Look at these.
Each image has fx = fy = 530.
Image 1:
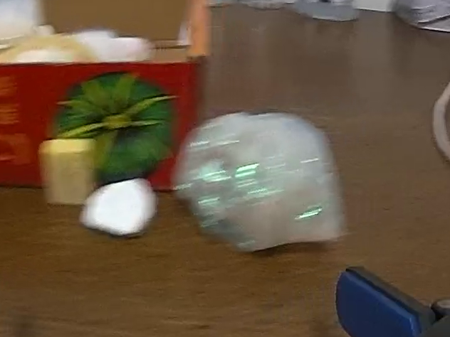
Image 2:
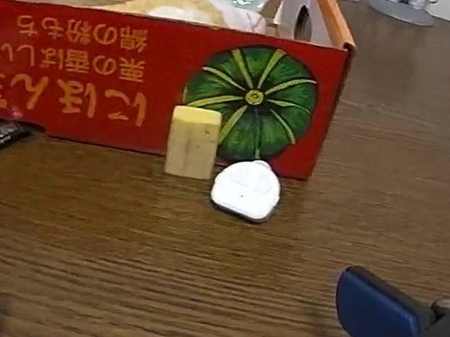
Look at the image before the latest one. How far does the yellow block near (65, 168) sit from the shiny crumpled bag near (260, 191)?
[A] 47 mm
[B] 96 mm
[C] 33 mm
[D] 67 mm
B
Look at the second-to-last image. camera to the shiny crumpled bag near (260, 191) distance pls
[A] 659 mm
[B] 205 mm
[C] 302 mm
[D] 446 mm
B
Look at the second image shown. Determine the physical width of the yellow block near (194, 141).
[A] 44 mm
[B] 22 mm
B
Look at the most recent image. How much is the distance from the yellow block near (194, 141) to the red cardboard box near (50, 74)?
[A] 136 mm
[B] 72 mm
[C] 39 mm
B
